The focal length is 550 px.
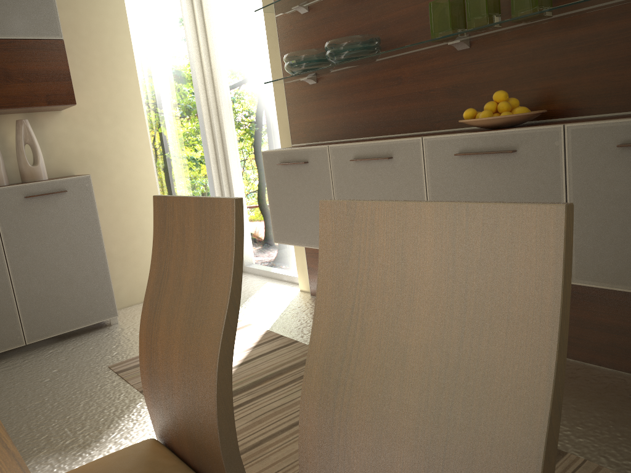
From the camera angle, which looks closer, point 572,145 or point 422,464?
point 422,464

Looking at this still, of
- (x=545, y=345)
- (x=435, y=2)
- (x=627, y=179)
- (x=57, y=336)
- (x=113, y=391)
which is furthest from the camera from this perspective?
(x=57, y=336)

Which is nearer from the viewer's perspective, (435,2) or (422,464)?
(422,464)

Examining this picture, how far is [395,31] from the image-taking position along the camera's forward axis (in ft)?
9.03

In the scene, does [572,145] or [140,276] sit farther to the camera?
[140,276]

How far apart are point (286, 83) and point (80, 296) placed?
6.28ft

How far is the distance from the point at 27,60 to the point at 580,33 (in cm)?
297

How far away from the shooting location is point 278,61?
11.8 feet

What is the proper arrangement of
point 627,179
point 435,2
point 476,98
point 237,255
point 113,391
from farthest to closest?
point 113,391 → point 476,98 → point 435,2 → point 627,179 → point 237,255

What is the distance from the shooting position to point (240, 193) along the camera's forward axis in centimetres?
453

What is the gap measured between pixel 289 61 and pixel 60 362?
2130mm

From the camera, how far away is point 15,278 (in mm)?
3281

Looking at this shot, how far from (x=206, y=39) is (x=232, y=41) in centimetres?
35

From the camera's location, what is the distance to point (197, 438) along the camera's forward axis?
1.05 metres

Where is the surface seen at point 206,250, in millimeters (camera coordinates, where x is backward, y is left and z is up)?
(-1045, 209, -28)

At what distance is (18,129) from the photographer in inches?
133

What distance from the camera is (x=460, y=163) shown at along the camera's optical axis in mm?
2217

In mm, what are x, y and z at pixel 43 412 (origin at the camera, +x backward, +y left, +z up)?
(-2520, 1255, -811)

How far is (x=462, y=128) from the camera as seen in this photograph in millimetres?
2573

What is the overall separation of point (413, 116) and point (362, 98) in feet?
1.22

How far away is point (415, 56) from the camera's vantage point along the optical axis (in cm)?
269

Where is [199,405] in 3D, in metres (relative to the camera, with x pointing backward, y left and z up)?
(-1.02, 0.22, -0.31)

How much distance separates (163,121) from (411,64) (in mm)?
2284
